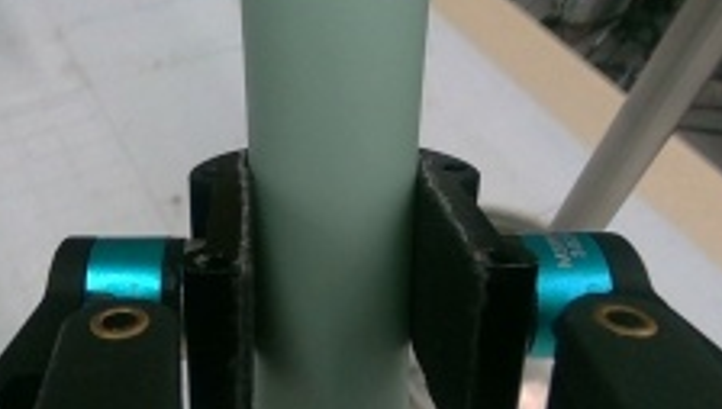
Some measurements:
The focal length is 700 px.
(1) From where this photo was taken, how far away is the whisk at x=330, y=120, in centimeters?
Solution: 7.9
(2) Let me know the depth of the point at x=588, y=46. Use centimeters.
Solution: 174.0
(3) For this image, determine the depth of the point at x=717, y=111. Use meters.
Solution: 1.668
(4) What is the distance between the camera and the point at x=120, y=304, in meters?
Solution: 0.068
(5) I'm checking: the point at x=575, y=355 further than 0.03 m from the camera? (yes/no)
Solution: yes
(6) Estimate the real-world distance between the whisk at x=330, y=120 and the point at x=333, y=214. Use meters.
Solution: 0.012
